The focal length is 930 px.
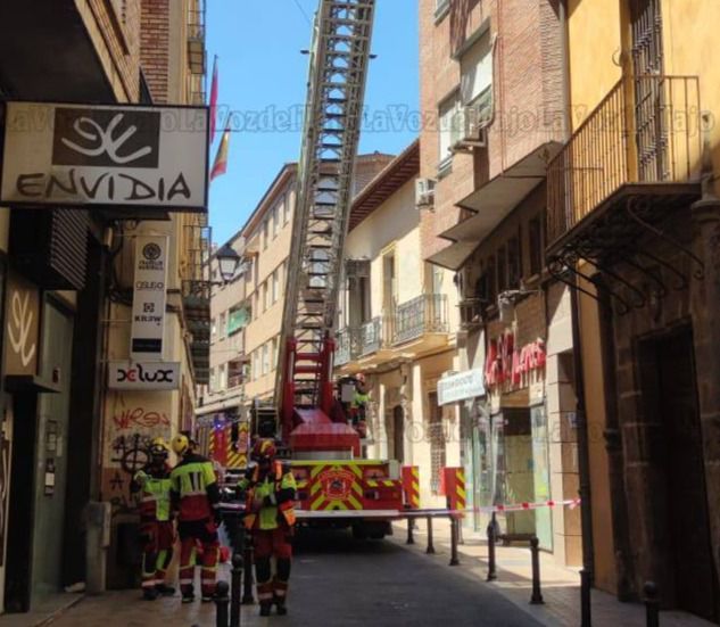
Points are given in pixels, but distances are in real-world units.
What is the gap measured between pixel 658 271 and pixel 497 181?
209 inches

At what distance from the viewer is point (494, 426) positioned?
685 inches

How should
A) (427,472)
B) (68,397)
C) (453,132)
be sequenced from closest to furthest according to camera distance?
(68,397)
(453,132)
(427,472)

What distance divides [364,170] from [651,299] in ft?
93.9

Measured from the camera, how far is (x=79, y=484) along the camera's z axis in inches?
440

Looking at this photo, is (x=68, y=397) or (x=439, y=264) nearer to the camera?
(x=68, y=397)

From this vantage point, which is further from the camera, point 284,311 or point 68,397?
point 284,311

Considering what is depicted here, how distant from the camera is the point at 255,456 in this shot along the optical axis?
33.3 ft

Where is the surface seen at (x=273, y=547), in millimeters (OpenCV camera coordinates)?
(-904, 2449, 9750)

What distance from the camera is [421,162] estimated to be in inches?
817

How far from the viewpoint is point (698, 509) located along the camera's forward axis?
938cm

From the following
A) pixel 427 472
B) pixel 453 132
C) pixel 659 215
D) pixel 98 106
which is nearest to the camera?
pixel 98 106

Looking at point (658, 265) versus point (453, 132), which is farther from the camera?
point (453, 132)

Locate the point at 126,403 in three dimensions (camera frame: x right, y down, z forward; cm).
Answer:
(-296, 114, 1184)

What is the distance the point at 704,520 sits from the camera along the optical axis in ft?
30.3

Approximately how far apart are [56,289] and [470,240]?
10.3 m

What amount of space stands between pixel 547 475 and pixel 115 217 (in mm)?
7733

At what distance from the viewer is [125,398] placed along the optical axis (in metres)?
11.8

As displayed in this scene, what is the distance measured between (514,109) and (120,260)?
6435 millimetres

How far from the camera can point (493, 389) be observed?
688 inches

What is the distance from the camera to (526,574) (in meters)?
12.7

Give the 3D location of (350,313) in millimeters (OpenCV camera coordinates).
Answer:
(-308, 0, 31562)

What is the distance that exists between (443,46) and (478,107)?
10.2ft
